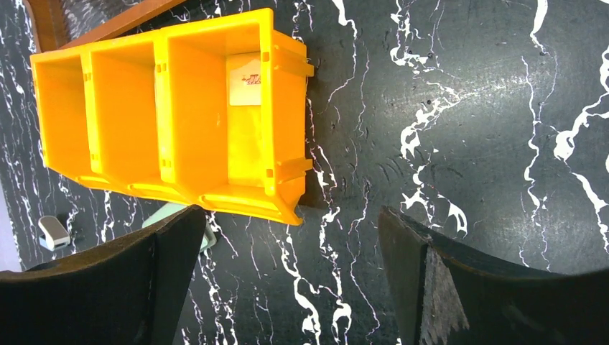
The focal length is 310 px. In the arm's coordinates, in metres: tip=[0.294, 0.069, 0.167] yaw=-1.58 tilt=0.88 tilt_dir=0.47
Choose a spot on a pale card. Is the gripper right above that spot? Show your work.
Pale card: at (248, 79)
Going straight down, the gripper lands at: (377, 177)
Gap right in the image ≈ -0.139 m
Gap up in the image ≈ 0.098 m
Image right, in the arm's axes = (cos(yaw), sin(yaw)) = (cos(-1.58), sin(-1.58)) = (-0.009, -1.000)
Image up, in the arm's axes = (-sin(yaw), cos(yaw)) = (1.000, -0.009)
Move = gap right · image right + gap up · image up = -0.139 · (-0.009, -1.000) + 0.098 · (1.000, -0.009) = (0.099, 0.138) m
Goal = tip + move = (0.294, 0.069) + (0.099, 0.138) = (0.393, 0.207) m
Length of the move = √(0.099² + 0.138²) = 0.170 m
Lined up (within 0.02 m)? 0.170 ≥ 0.02, so no
